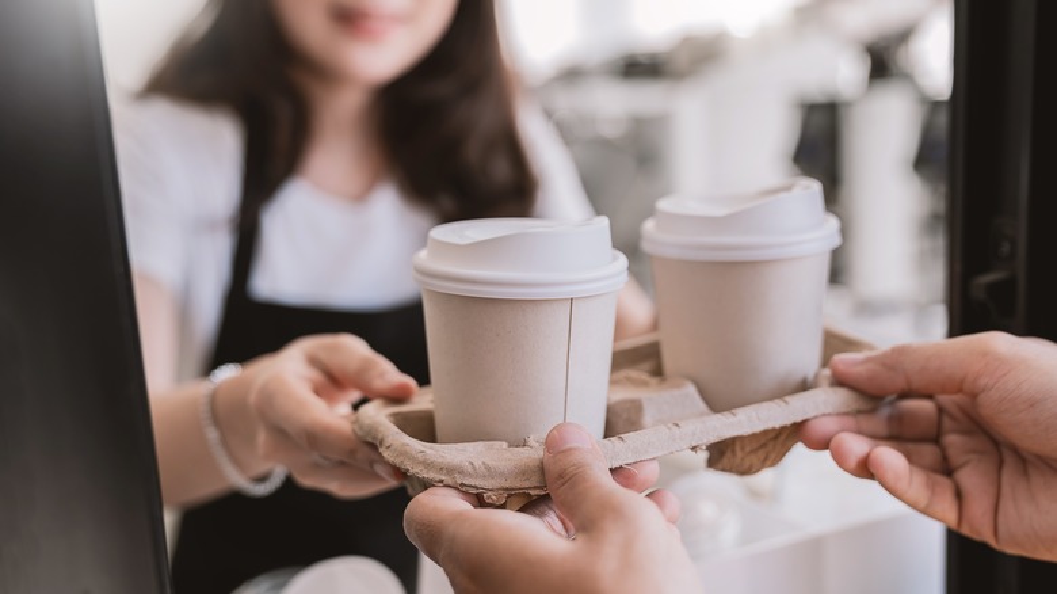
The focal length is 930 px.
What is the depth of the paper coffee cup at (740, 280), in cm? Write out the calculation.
Opposite edges: (740, 193), (740, 407)
True size ≈ 13.5 cm
Size in pixels = 407 - 193 = 214 px
Depth = focal length × true size / size in pixels = 930 × 13.5 / 214 = 58.7 cm
